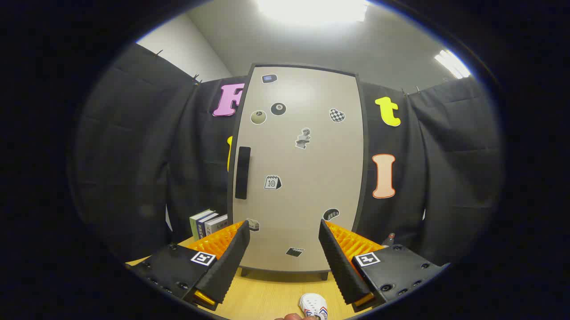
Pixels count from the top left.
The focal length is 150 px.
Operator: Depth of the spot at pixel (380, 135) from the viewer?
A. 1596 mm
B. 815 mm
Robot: B. 815 mm
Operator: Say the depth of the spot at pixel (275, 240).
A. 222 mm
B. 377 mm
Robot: B. 377 mm
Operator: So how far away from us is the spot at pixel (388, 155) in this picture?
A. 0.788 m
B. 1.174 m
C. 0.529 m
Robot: A. 0.788 m
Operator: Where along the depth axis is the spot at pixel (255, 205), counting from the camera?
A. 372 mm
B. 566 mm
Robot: A. 372 mm
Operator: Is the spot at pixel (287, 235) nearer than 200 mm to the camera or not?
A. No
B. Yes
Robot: A. No
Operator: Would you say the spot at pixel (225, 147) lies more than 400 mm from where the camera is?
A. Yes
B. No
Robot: A. Yes
